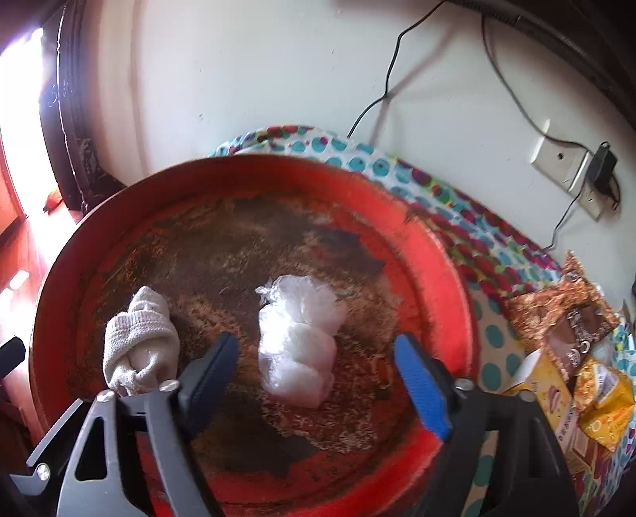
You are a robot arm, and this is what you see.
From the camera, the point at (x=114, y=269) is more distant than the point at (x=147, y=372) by 73 millimetres.
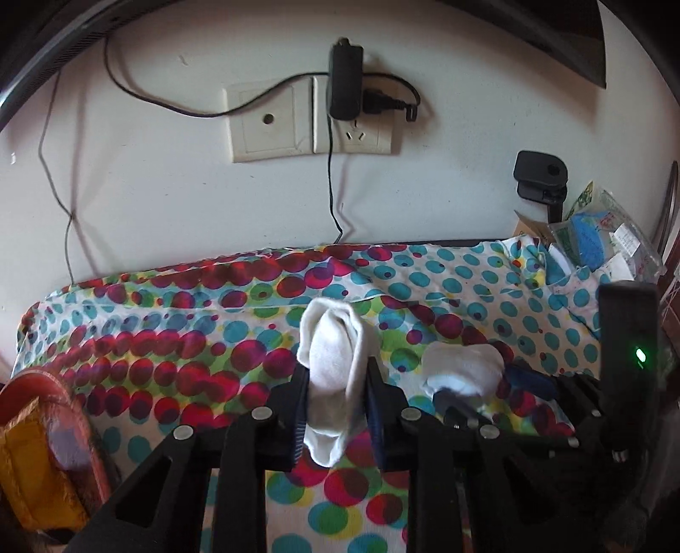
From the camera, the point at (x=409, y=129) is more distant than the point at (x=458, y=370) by 92 millimetres.
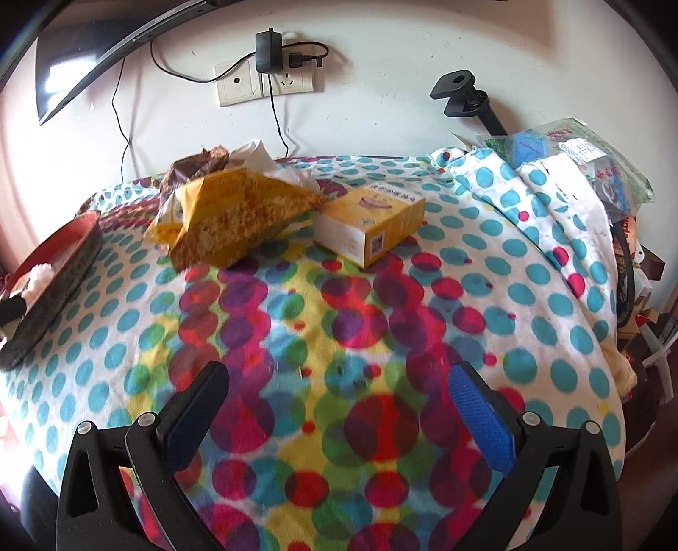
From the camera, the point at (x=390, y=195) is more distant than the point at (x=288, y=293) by 35 millimetres.
